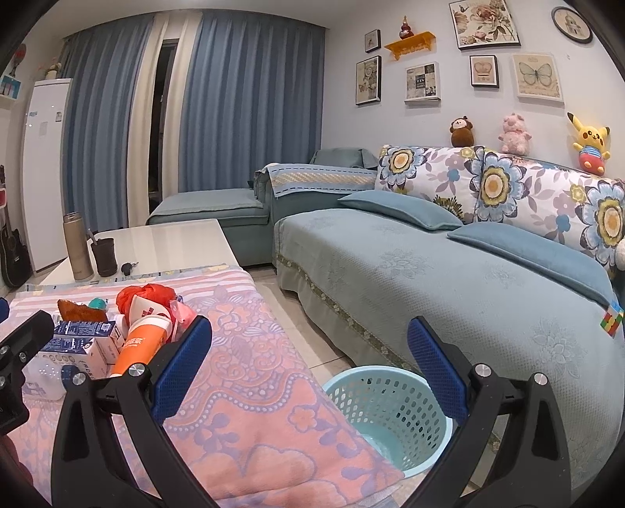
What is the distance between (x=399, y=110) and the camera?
1468mm

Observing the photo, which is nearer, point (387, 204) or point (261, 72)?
point (387, 204)

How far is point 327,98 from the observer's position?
7.341 ft

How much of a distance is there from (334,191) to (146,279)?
105.4 centimetres

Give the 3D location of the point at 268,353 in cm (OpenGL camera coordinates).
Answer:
(-6.0, -13.6, -30.9)

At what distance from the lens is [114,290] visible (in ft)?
1.36

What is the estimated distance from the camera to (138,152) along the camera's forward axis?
1679 mm

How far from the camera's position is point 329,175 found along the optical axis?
1.31 m

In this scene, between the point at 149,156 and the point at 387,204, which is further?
the point at 149,156

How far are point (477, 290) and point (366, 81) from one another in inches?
78.33

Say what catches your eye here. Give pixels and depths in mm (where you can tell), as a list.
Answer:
- blue sofa [449,281]: 498 mm
- light blue mesh basket [386,406]

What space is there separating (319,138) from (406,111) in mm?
1238

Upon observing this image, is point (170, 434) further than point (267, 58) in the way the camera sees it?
No

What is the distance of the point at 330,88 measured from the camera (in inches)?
84.74

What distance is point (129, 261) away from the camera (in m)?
0.59

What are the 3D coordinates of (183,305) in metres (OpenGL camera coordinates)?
(-0.195, -0.077, -0.322)

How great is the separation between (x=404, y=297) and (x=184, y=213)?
3.844ft

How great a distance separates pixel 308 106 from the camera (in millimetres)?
2294
